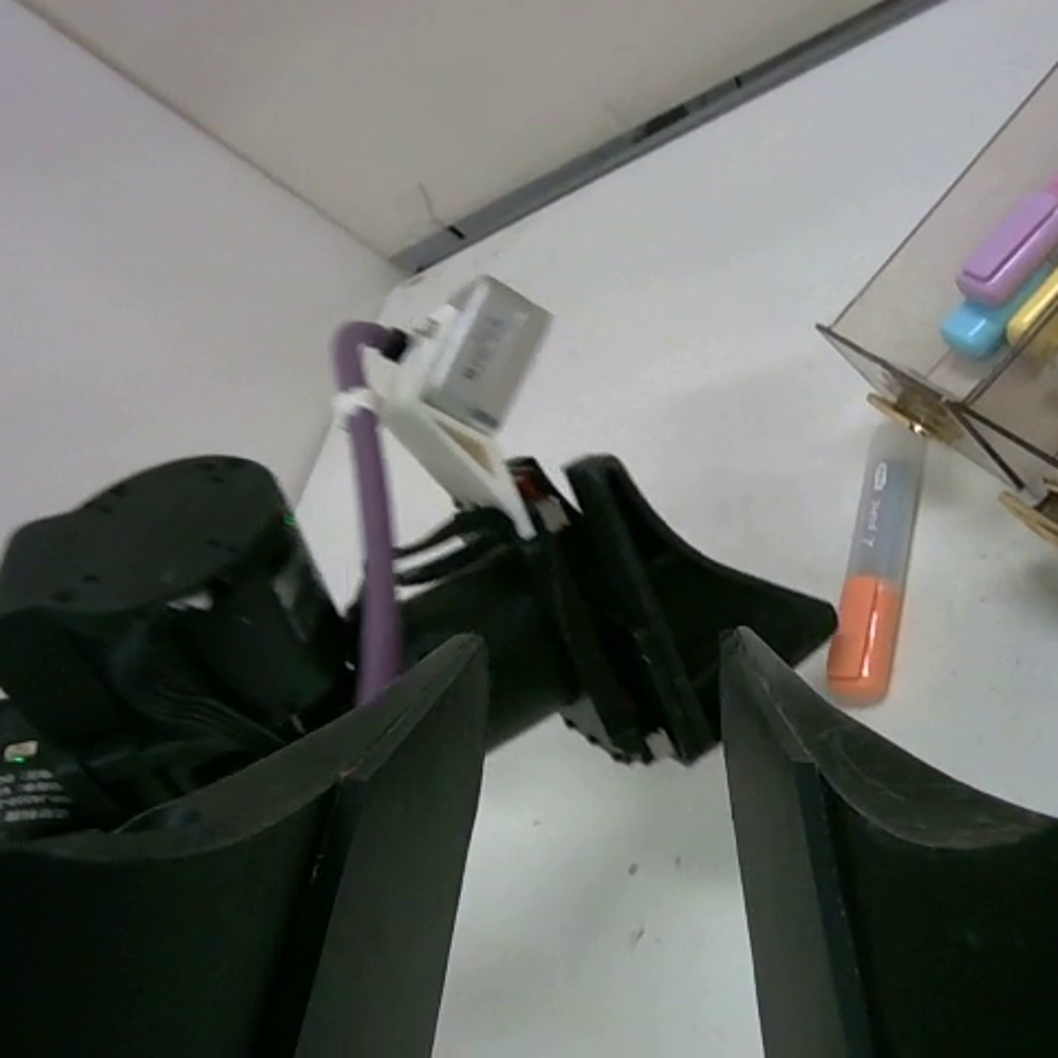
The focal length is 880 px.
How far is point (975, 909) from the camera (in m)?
0.046
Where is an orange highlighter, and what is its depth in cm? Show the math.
Location: (873, 596)
Edge pixels: (849, 558), (903, 567)
Apparent size = sqrt((903 - 849)**2 + (567 - 558)**2) = 55 px
Real size ~ 2.2 cm
Distance = focal length * real size / apparent size = 880 * 2.2 / 55 = 35.2 cm
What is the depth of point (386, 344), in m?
0.262
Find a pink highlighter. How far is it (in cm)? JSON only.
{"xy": [1039, 221], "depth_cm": 32.6}
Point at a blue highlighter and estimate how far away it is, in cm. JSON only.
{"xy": [975, 329], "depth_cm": 34.3}
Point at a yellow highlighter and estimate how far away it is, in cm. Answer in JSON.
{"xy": [1050, 314], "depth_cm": 31.3}
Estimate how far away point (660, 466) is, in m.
0.477
